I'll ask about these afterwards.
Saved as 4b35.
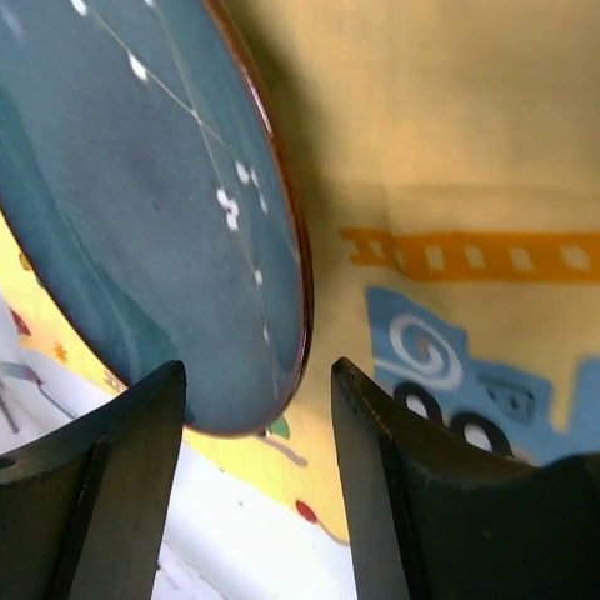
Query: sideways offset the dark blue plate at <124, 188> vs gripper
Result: 58 millimetres left
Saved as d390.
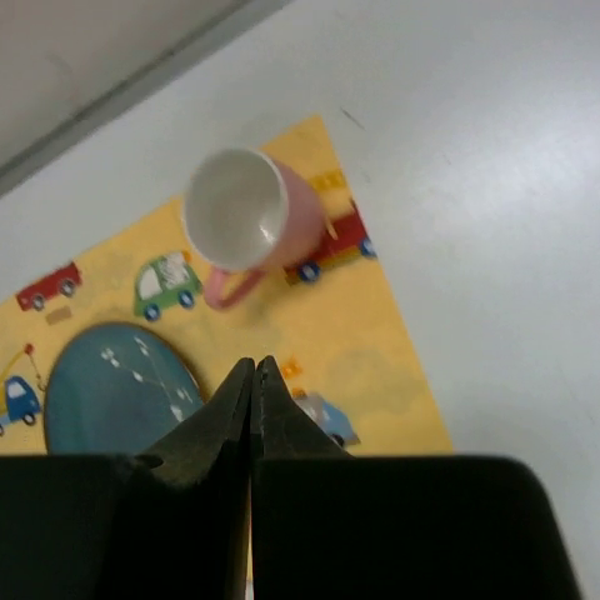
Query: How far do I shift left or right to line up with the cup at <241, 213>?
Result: 18 millimetres left
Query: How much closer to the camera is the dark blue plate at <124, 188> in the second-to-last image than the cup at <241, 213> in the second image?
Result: 149 millimetres
